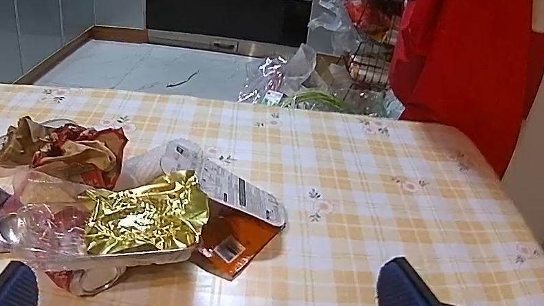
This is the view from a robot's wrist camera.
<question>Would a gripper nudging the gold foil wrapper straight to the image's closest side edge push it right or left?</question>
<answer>left</answer>
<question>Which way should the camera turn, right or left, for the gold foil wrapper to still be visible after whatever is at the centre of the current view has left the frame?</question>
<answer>left</answer>
